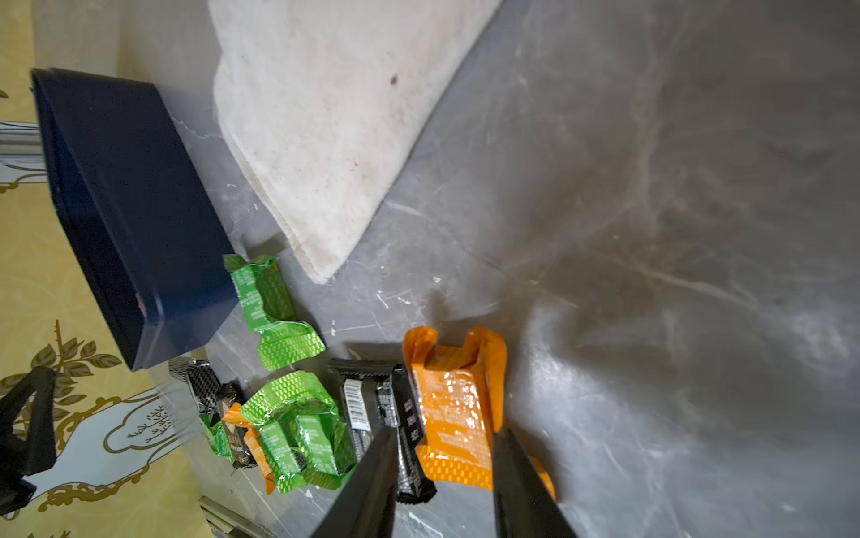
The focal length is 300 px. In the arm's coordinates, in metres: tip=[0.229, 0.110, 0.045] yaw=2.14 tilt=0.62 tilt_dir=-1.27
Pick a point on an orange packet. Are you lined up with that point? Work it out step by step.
Orange packet: pixel (456, 410)
Going straight down, the gripper lands at: (474, 399)
Error right in the image ≈ -0.008 m
Error up in the image ≈ -0.008 m
Image right, in the arm's axes = (cos(yaw), sin(yaw)) = (cos(2.14), sin(2.14)) = (-0.539, 0.842)
Image up, in the arm's axes = (-sin(yaw), cos(yaw)) = (-0.842, -0.539)
Move = error right · image right + error up · image up = -0.008 · (-0.539, 0.842) + (-0.008) · (-0.842, -0.539) = (0.011, -0.002) m
New position = tip + move = (0.229, 0.110) + (0.011, -0.002) = (0.240, 0.108) m
Length of the move = √(0.011² + (-0.002)²) = 0.011 m
Lined up (within 0.02 m)? 0.011 < 0.02, so yes
